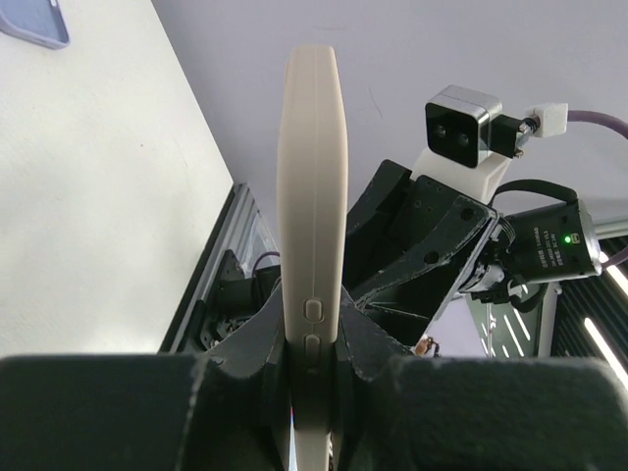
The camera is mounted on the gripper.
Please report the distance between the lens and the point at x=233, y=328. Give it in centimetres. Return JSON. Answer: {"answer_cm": 61.3}
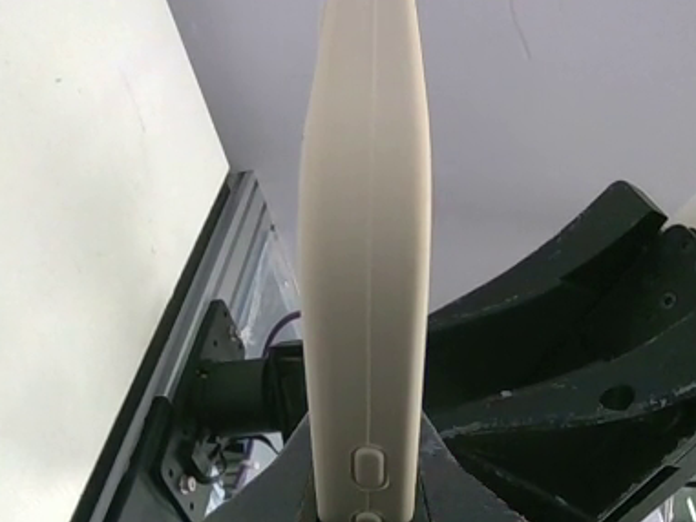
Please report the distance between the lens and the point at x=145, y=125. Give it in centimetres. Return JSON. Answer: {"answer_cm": 58.0}
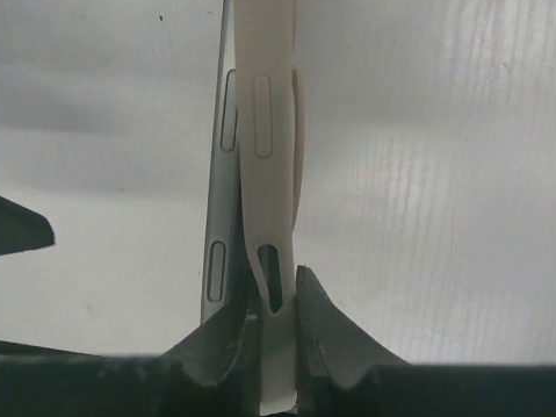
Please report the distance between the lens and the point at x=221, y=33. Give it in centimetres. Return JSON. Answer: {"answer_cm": 20.8}
